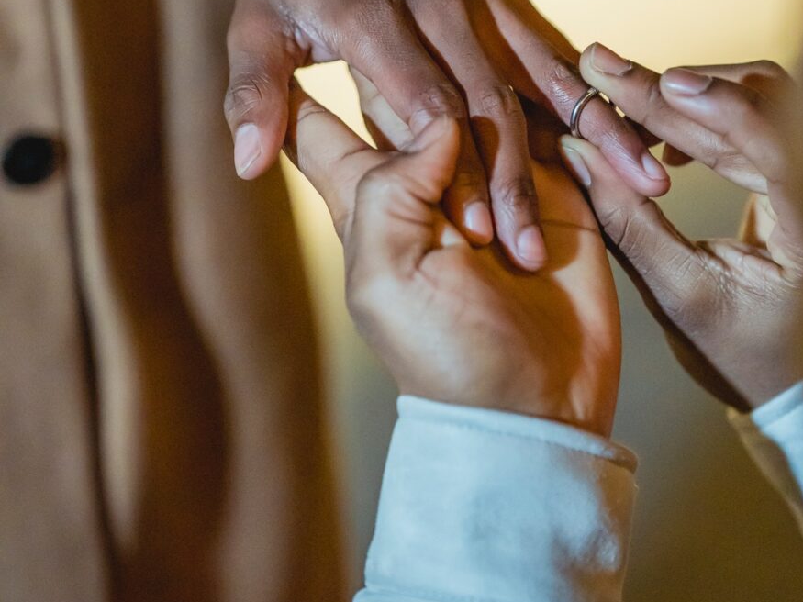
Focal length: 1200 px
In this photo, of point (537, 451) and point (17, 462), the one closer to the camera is point (537, 451).
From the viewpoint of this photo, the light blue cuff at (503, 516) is 17.2 inches away.
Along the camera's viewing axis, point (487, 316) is 18.4 inches out.
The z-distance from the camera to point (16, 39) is 21.8 inches.
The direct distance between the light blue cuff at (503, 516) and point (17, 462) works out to 9.3 inches.
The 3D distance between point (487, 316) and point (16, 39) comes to 10.2 inches.
